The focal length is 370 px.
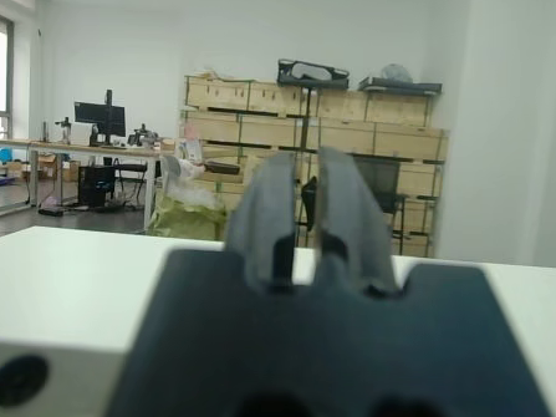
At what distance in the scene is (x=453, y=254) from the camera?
92.60 inches

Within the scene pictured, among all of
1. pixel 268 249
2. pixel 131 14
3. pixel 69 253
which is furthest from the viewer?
pixel 131 14

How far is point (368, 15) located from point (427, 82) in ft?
2.347

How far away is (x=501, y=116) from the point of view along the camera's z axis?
2.162m

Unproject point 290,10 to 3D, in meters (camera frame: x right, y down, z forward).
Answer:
(0.096, -1.552, 2.797)

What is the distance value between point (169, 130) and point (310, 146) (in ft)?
8.786

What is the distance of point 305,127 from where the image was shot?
2673 mm

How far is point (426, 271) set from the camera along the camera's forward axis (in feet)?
0.206

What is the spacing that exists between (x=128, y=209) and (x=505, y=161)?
143.00 inches

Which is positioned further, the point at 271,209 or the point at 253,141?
the point at 253,141

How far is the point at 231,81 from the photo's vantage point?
2.724m

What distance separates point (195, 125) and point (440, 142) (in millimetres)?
1770

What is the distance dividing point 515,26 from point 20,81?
5.607m

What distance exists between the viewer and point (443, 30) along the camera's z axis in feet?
8.012

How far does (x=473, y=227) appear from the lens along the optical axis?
232.9 cm

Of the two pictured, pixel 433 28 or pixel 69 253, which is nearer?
pixel 69 253

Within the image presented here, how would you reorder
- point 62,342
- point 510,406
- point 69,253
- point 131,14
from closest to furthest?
1. point 510,406
2. point 62,342
3. point 69,253
4. point 131,14

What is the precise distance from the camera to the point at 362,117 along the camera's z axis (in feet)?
8.423

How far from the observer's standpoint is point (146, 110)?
470.4 centimetres

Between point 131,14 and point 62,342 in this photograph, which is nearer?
point 62,342

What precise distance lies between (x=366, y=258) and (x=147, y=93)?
512.0 centimetres

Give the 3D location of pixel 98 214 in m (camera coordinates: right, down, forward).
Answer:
(-1.835, 0.059, 3.925)

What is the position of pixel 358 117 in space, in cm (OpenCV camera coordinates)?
(58.1, -65.4, 257.5)
